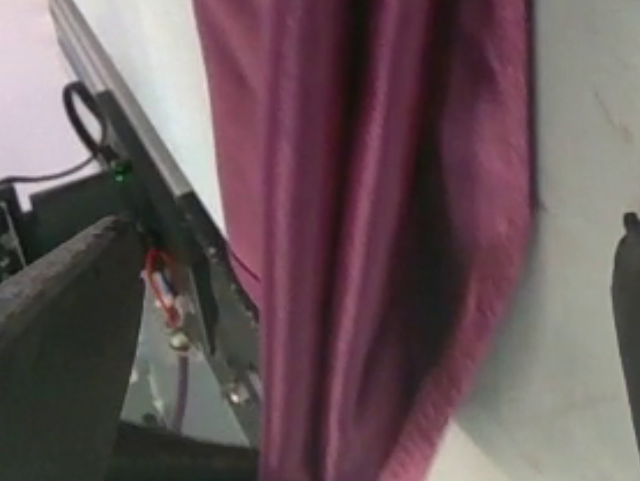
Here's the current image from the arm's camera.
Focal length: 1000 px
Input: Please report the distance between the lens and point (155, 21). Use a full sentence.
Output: Along the camera's viewing axis, point (155, 21) is 432 millimeters out.
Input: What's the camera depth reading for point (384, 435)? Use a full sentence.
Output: Looking through the camera, point (384, 435) is about 209 millimeters away.
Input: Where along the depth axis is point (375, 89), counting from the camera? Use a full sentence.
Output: From the viewpoint of this photo, point (375, 89) is 166 millimeters away.
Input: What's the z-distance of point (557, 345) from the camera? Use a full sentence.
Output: Point (557, 345) sits 187 millimeters from the camera.
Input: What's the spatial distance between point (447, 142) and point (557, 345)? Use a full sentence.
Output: The direct distance between point (447, 142) and point (557, 345) works out to 45 millimeters.
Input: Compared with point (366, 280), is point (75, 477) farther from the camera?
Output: No
